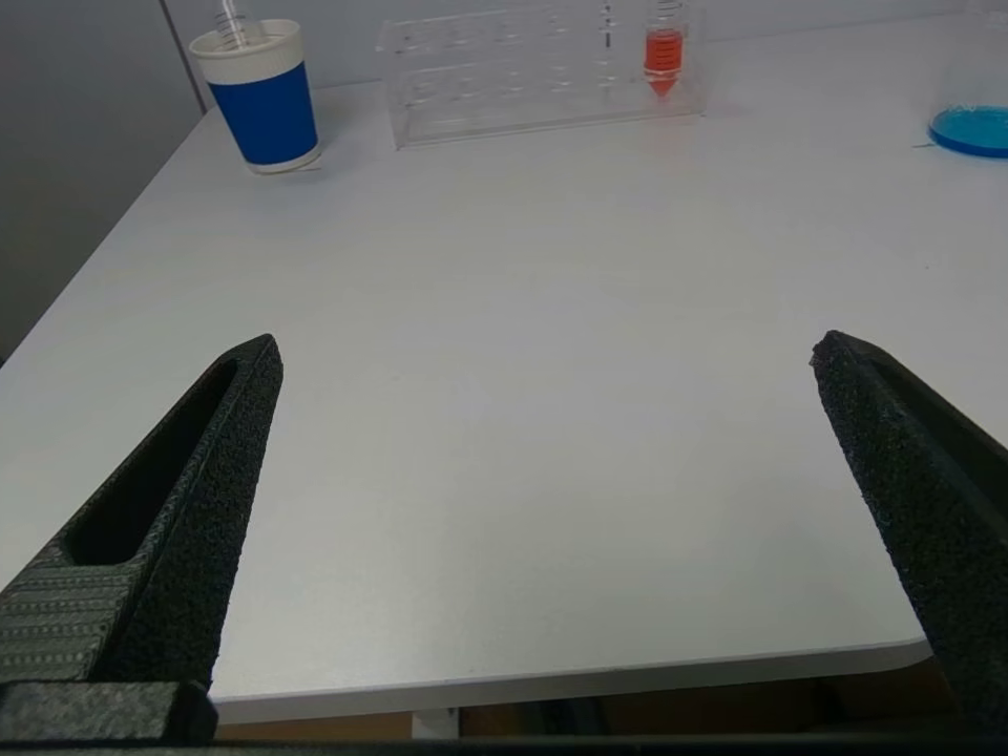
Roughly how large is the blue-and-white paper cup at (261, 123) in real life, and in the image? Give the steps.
Physical size ≈ 9.0 cm
Opposite edges: (246, 47), (272, 173)
Size in the image = √((272 − 246)² + (173 − 47)²) = 129 px
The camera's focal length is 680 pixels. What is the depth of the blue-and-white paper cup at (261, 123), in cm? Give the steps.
Distance = focal length × physical size / size in the image = 680 × 9.0 / 129 = 47.4 cm
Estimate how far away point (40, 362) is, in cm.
36.5
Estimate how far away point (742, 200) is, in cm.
41.2
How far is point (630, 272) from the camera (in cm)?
36.7
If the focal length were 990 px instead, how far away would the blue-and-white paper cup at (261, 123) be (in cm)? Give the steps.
Distance = focal length × physical size / size in the image = 990 × 9.0 / 129 = 69.1 cm
